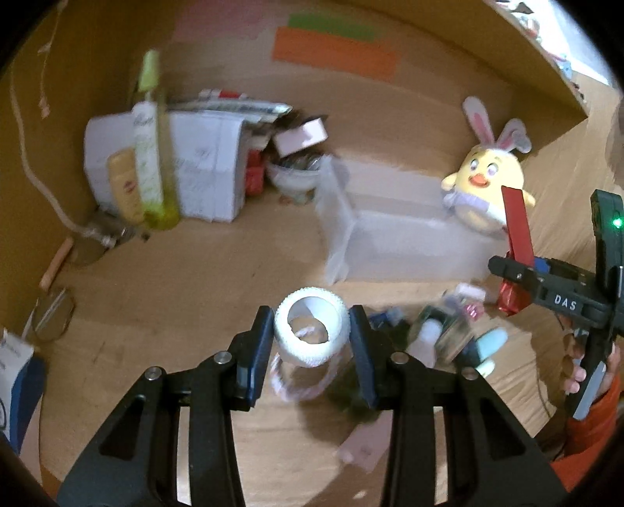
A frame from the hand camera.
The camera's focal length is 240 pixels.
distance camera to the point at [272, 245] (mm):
276
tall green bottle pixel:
[150, 155]
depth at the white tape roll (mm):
197
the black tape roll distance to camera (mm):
no black tape roll visible
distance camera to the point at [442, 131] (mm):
394
